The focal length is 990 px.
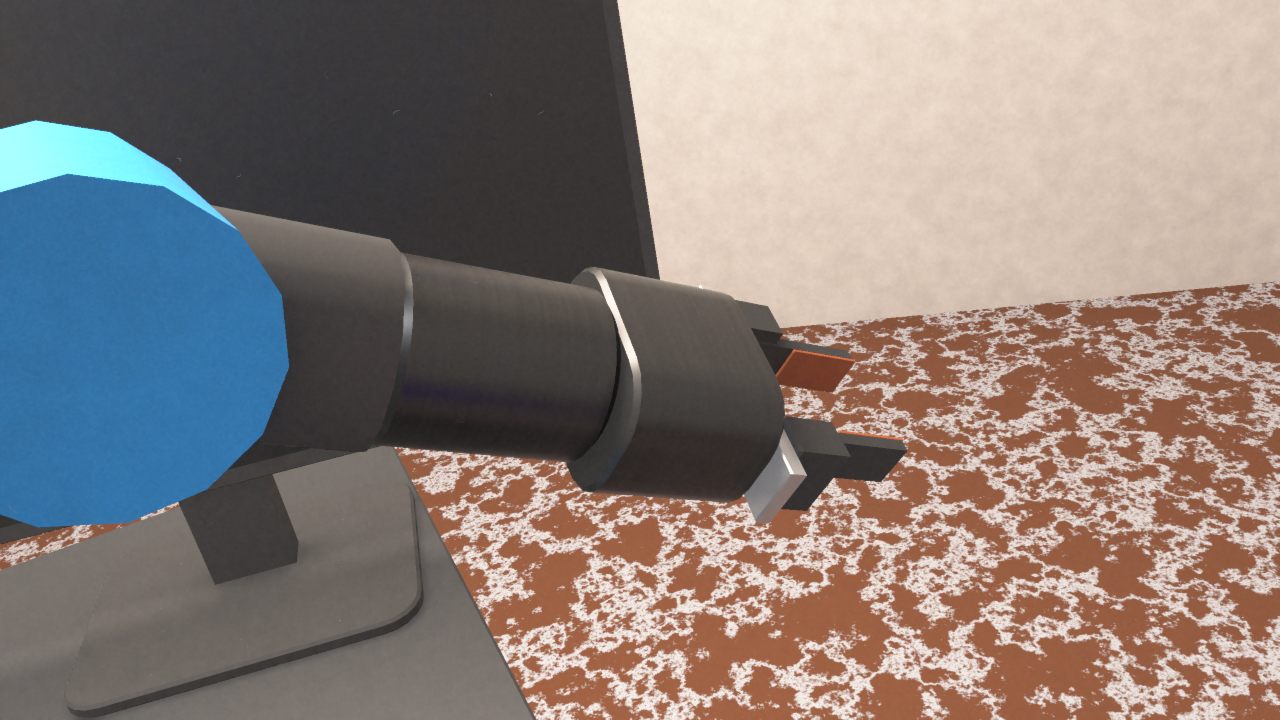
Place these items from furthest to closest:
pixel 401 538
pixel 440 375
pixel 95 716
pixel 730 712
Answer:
pixel 730 712 → pixel 401 538 → pixel 95 716 → pixel 440 375

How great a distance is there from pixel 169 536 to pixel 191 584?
0.093m

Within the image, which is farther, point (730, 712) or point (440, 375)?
point (730, 712)

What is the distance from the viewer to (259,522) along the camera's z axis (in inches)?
26.11

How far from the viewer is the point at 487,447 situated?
273 millimetres

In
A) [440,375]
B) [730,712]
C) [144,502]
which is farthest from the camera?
[730,712]

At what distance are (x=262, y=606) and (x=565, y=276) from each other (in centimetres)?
29.2

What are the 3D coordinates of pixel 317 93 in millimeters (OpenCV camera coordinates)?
(-180, -148, 552)

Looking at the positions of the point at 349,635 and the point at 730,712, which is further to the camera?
the point at 730,712

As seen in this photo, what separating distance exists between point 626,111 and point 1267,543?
1.651 m

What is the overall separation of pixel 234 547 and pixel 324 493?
0.114 meters

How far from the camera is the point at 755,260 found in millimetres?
2662

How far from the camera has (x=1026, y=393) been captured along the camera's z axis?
7.450ft

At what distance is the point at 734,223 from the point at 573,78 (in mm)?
2065

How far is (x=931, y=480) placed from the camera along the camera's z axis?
6.681 feet

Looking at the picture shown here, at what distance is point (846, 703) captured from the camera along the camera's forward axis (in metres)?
1.562

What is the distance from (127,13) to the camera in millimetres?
513

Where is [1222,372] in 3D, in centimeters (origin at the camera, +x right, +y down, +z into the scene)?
(130.8, 2.8, 222.6)

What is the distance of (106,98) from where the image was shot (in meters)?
0.527

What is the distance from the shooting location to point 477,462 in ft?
7.760

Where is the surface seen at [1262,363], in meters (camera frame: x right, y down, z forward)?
(1.403, 0.008, 2.234)

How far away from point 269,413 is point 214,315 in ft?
0.087

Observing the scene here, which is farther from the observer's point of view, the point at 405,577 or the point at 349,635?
the point at 405,577
